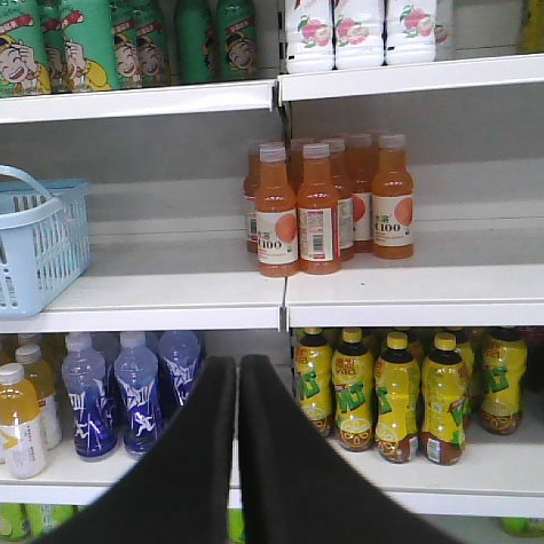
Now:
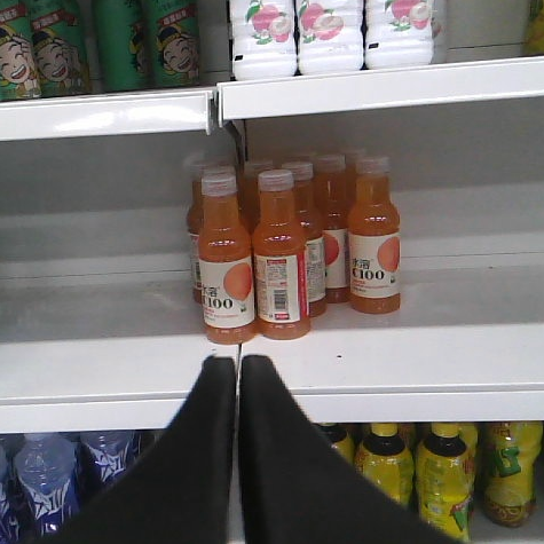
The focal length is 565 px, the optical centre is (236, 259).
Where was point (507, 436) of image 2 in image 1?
[498, 358]
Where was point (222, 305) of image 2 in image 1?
[273, 246]
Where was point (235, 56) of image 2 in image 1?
[288, 56]
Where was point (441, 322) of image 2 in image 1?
[444, 264]
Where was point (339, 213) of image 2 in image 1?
[365, 180]
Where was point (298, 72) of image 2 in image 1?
[335, 68]
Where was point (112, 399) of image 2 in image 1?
[193, 307]
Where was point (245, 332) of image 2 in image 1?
[290, 268]
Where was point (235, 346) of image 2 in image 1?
[282, 279]
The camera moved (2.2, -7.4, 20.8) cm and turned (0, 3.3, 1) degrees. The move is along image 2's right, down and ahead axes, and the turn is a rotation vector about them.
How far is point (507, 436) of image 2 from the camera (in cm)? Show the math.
In image 1: (498, 358)
Lens distortion: small
With the camera's turn undone = (498, 358) rotated by (0, -3.3, -1) degrees = (461, 351)
Parallax in y = 351 - 436 = -85 px
Pixels from centre = 351 - 259 = 92 px
Depth = (focal length × move down - pixels from centre × move ahead) / parallax = (565 × (-7.4) - 92 × 20.8) / (-85) = (-4181 - 1913.6) / (-85) = -6094.6 / (-85) = 71.7 cm
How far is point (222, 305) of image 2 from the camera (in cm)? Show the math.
In image 1: (273, 246)
Lens distortion: small
With the camera's turn undone = (273, 246) rotated by (0, -3.3, -1) degrees = (240, 246)
Parallax in y = 246 - 305 = -59 px
Pixels from centre = 246 - 259 = -13 px
Depth = (focal length × move down - pixels from centre × move ahead) / parallax = (565 × (-7.4) - (-13) × 20.8) / (-59) = (-4181 - (-270.4)) / (-59) = -3910.6 / (-59) = 66.3 cm
